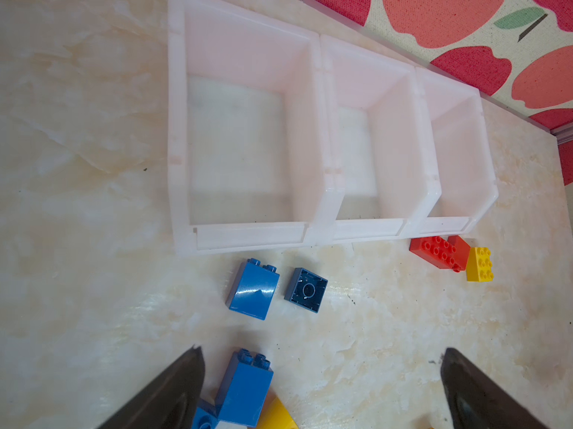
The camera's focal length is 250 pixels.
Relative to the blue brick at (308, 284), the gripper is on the right.
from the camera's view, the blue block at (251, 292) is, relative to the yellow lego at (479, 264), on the left.
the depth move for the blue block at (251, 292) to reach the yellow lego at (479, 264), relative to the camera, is farther
